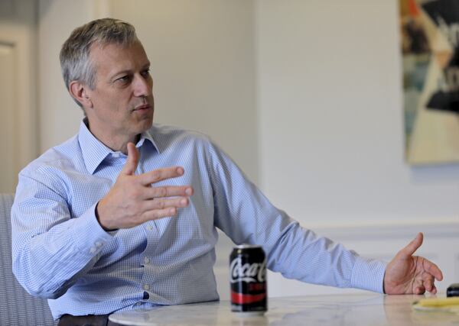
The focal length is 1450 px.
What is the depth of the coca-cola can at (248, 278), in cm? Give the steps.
Edges: (247, 244), (249, 312)
Actual size ~ 12.8 cm
Size in pixels = sqrt((249 - 247)**2 + (312 - 244)**2) = 68 px
Distance from the camera = focal length * actual size / size in pixels = 1450 * 12.8 / 68 = 272.9 cm
